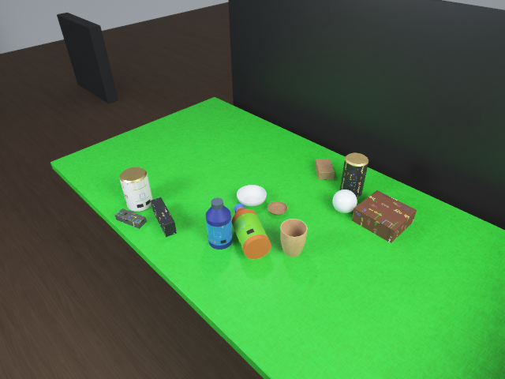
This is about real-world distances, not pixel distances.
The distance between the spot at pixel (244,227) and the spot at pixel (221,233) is 2.3 in.
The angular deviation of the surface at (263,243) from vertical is 1 degree.
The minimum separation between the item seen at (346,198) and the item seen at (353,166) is 1.0 in.
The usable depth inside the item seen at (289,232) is 3.0 in.
